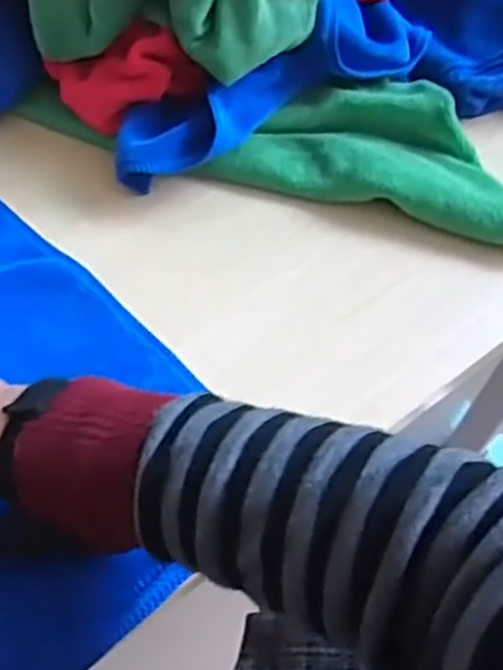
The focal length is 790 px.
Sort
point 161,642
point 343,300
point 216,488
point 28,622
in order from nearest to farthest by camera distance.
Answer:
point 216,488 < point 28,622 < point 343,300 < point 161,642

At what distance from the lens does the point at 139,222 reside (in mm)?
551

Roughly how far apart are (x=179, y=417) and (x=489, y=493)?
0.408 ft

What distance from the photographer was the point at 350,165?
0.554 m

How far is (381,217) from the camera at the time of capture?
556mm

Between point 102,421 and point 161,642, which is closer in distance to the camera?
point 102,421

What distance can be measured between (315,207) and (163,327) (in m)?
0.140

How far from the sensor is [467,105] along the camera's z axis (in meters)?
0.616

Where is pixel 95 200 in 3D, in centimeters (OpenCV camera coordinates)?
(-11.1, -9.5, 55.6)

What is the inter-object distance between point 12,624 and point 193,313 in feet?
0.748

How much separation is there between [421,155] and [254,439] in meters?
0.329

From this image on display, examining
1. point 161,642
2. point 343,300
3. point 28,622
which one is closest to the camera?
point 28,622

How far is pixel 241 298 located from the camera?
1.738ft

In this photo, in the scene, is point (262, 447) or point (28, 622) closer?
point (262, 447)

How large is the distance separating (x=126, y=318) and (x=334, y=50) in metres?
0.234

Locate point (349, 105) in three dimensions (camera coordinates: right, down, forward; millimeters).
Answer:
(67, -160, 569)

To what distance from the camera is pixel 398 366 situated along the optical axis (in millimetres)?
500

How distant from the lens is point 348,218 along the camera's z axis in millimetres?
556

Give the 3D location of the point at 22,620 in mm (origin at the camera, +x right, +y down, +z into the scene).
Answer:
(-117, 146, 385)

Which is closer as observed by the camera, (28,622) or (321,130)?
(28,622)

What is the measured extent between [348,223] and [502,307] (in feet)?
0.383

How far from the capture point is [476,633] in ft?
0.765

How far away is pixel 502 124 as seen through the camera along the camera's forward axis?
638 mm
